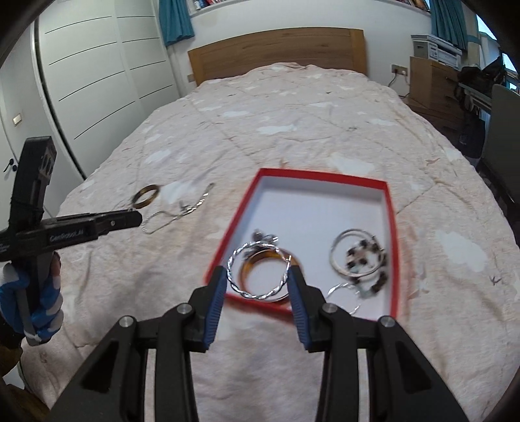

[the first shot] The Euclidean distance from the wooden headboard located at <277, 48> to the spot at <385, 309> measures 1.83m.
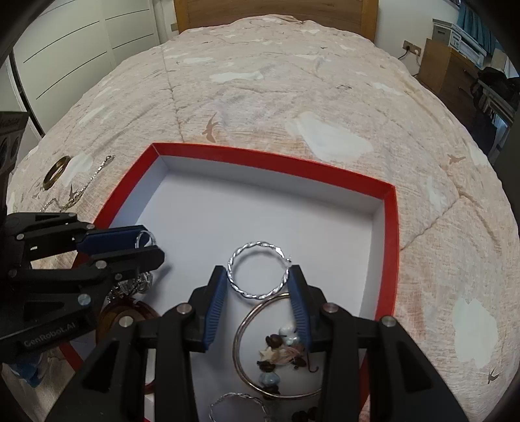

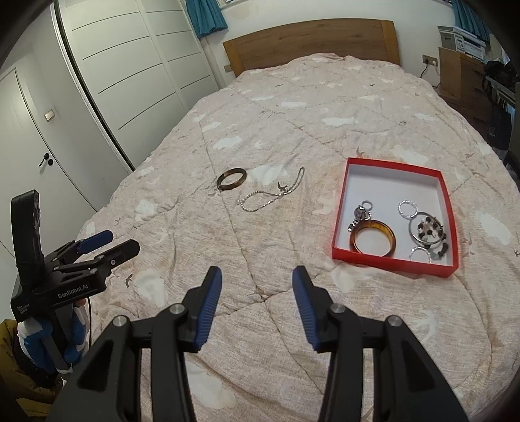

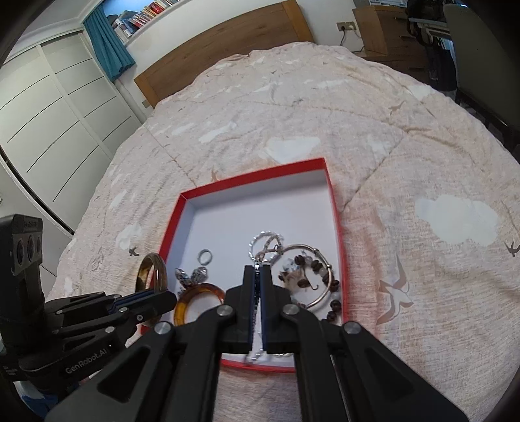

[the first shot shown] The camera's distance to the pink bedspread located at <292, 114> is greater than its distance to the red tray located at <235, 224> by 0.35m.
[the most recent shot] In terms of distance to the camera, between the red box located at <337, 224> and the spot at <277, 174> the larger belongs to the spot at <277, 174>.
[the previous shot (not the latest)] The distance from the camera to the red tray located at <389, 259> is 0.21m.
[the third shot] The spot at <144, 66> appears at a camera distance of 0.94m.
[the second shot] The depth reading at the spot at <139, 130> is 0.23m.
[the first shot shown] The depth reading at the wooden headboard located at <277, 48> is 1.20m.
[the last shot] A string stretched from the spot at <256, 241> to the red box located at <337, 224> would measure 0.09m.
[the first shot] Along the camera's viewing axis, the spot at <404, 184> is 0.29m out.
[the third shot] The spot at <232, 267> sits 0.32m from the camera.
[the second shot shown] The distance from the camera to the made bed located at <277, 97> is 0.26m.
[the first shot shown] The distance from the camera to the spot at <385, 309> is 0.17m.
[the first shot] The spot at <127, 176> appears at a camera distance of 0.50m.
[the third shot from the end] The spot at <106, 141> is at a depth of 0.22m.
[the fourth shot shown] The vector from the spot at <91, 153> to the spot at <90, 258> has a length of 1.25m.
